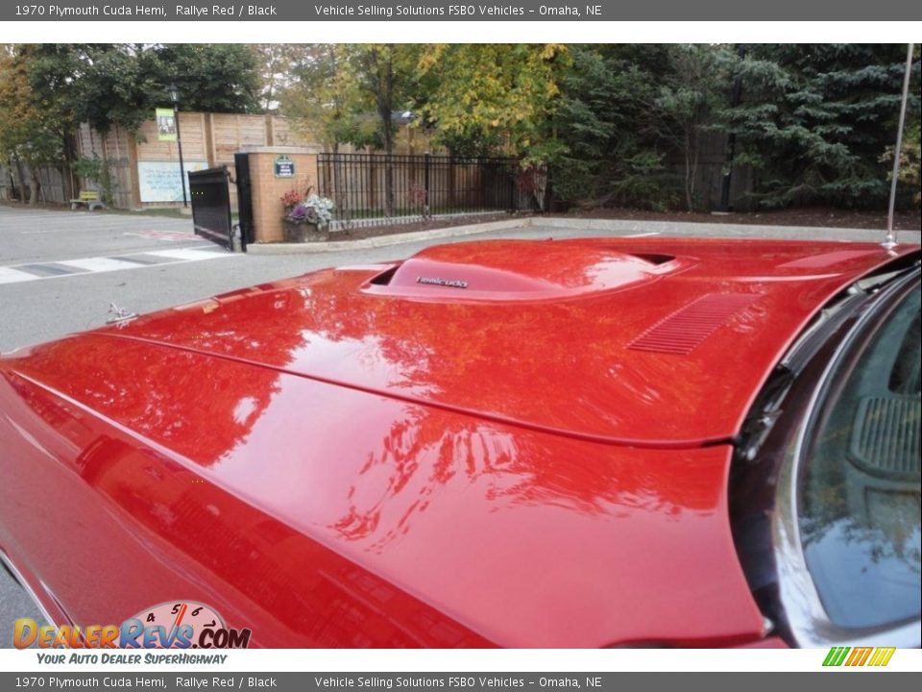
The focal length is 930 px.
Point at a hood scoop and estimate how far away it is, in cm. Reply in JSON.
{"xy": [519, 273], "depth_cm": 232.1}
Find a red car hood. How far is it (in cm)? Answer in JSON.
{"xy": [540, 332], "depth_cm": 197.3}
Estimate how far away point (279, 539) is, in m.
1.491
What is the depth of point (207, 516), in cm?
159.1
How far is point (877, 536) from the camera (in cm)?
128.7
